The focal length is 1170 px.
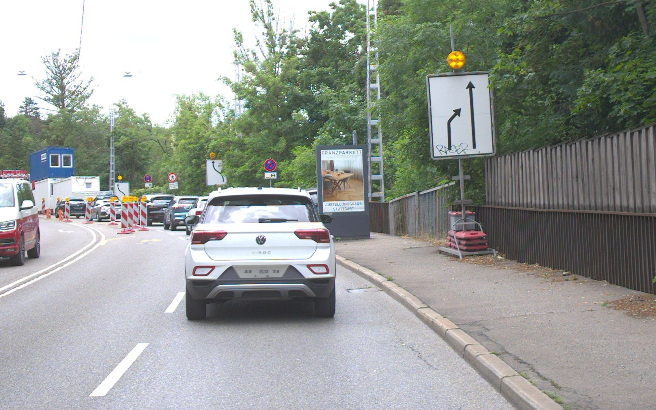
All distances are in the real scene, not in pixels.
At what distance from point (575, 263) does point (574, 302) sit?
4.00 meters

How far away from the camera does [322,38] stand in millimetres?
67319

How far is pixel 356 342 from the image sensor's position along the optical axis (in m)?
11.9

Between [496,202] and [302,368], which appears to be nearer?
[302,368]

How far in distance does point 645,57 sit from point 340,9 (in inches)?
1885

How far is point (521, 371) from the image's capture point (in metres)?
8.92

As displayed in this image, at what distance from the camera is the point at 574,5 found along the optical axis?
21.1 metres

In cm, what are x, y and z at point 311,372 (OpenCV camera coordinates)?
(-12, 143, 985)

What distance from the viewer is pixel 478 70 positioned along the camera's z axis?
2676 centimetres

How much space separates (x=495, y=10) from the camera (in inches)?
943

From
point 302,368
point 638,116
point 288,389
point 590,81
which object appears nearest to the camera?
point 288,389

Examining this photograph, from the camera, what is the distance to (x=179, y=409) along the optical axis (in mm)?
8129

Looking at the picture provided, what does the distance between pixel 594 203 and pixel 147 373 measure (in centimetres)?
872

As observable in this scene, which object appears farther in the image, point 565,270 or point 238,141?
point 238,141

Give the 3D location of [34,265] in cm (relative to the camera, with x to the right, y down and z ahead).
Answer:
(-625, 137, 2511)

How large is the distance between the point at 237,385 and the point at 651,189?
6.87 metres

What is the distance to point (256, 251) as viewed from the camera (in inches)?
506

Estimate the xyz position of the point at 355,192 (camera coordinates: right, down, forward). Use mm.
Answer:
(821, -235, 32123)

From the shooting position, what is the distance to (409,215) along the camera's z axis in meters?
32.9

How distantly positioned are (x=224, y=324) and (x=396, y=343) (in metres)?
2.49

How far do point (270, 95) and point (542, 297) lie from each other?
50101mm

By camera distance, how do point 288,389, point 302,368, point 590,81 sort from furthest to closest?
point 590,81
point 302,368
point 288,389

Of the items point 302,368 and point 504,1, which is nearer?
point 302,368
